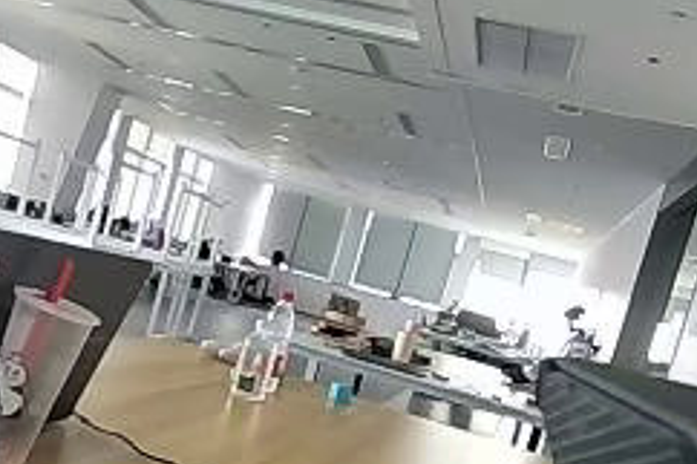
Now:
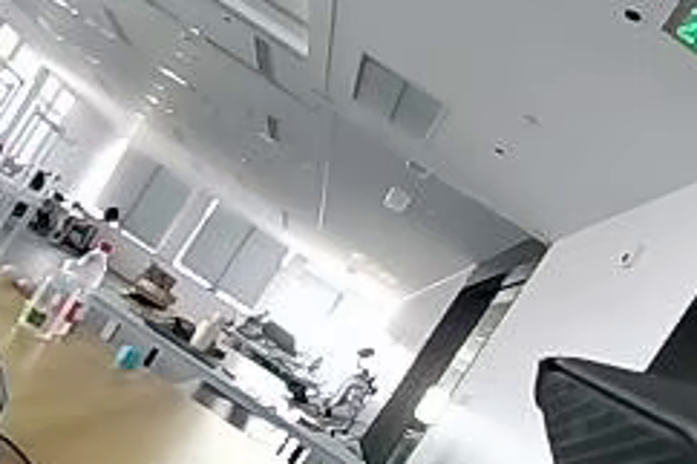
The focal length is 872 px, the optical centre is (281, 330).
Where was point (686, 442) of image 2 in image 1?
on the gripper
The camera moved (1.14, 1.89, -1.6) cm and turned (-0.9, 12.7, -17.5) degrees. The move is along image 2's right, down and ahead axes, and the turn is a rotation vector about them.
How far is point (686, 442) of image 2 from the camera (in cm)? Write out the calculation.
Same point in image 1: it moves with the camera, so can't triangulate
Depth by eye ~ 7.3 cm
